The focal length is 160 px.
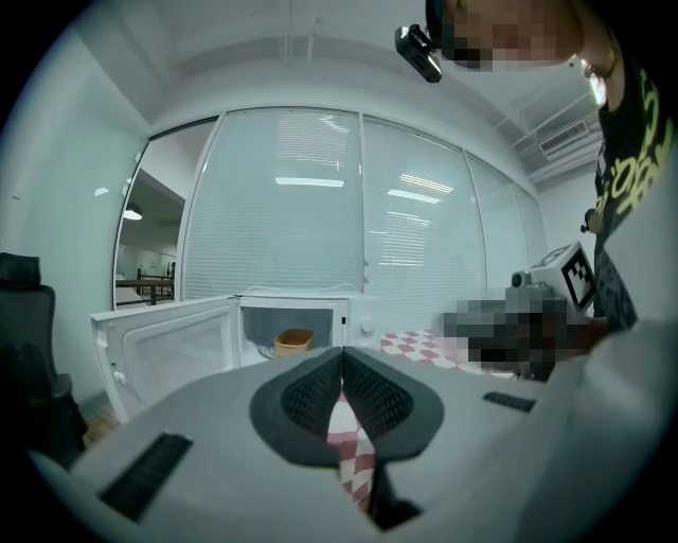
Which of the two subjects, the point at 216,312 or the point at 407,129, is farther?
the point at 407,129

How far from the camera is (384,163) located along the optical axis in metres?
0.98

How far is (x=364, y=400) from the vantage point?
7.7 centimetres

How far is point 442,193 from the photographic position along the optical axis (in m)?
1.06

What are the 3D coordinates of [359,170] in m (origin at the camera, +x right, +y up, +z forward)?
(0.118, 0.657, 0.942)

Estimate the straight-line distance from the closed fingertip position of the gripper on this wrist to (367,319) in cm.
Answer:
34.6

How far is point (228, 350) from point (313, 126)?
4.513 ft

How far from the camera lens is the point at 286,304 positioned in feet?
1.45

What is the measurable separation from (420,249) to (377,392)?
105.4 cm

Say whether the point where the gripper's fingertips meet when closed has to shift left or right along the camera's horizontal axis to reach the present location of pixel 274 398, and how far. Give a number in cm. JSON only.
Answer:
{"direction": "left", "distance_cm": 3.3}

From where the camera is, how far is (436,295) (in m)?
0.98

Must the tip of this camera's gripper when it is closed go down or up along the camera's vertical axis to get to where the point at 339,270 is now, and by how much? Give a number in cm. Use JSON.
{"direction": "up", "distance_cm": 5.3}

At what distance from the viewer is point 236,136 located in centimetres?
81.4

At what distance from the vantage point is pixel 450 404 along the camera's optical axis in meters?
0.04

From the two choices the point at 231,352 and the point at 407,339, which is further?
the point at 407,339

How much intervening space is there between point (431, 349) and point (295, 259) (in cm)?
80.0

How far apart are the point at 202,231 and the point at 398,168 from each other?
1.34m

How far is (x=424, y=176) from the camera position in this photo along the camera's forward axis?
104.1 centimetres

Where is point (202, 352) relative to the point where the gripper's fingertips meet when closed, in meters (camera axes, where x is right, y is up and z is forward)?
(-0.308, -0.124, 0.151)

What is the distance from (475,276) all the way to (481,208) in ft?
2.17

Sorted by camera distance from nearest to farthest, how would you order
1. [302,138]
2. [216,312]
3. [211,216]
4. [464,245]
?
[216,312] < [211,216] < [302,138] < [464,245]

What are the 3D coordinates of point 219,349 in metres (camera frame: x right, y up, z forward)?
(-0.306, -0.198, 0.323)

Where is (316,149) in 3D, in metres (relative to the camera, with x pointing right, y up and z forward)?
(-0.167, 0.806, 0.904)

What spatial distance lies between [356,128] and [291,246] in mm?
1024

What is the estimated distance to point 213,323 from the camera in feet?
1.00

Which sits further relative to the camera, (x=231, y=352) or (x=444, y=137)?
(x=444, y=137)

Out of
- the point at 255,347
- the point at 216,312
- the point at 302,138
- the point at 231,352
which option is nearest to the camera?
the point at 216,312
